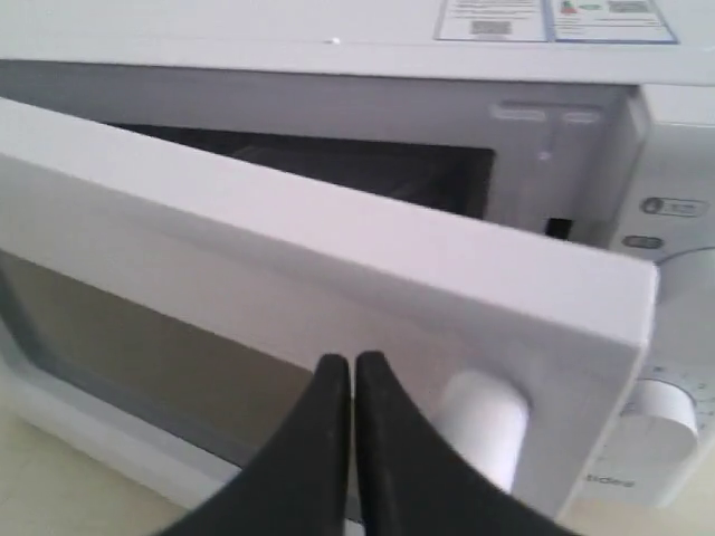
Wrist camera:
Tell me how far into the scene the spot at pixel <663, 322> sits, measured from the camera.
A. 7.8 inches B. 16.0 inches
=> A
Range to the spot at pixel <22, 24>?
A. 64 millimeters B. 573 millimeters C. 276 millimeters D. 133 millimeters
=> C
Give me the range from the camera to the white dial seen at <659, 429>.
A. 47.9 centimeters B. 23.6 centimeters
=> B
